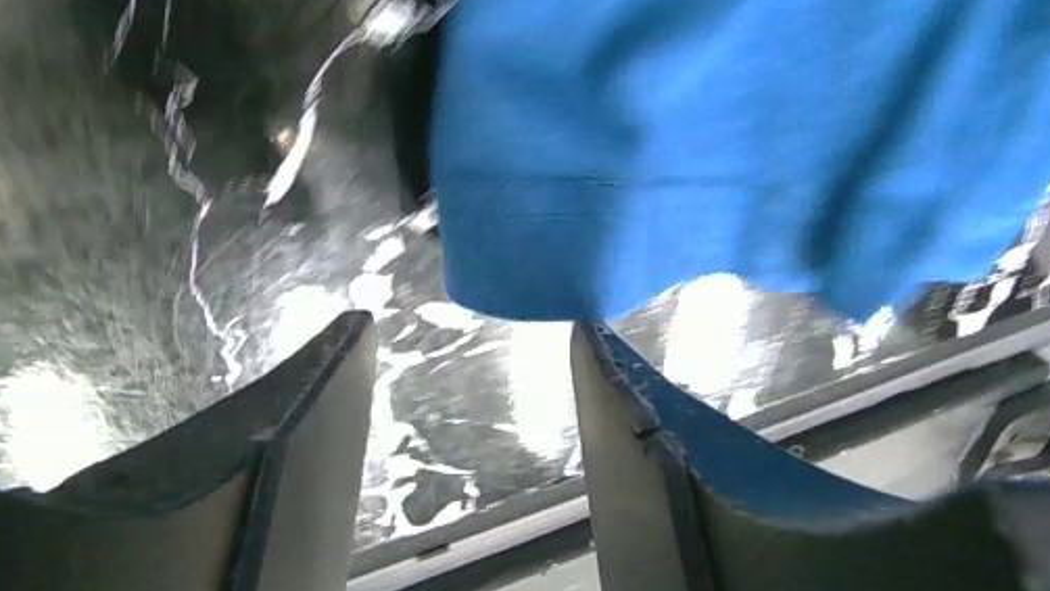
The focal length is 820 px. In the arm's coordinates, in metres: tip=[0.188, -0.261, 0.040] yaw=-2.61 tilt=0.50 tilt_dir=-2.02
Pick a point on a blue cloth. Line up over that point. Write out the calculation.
Blue cloth: at (798, 17)
Where the gripper would land: (414, 249)
Gap right in the image ≈ 0.082 m
Gap up in the image ≈ 0.043 m
Image right, in the arm's axes = (cos(yaw), sin(yaw)) = (cos(-2.61), sin(-2.61)) = (-0.862, -0.507)
Image up, in the arm's axes = (-sin(yaw), cos(yaw)) = (0.507, -0.862)
Move = gap right × image right + gap up × image up = 0.082 × (-0.862, -0.507) + 0.043 × (0.507, -0.862) = (-0.049, -0.079) m
Target = tip + move = (0.188, -0.261) + (-0.049, -0.079) = (0.139, -0.340) m
Distance to move = √((-0.049)² + (-0.079)²) = 0.093 m
Lined up to begin with (within 0.02 m)? 0.093 ≥ 0.02, so no
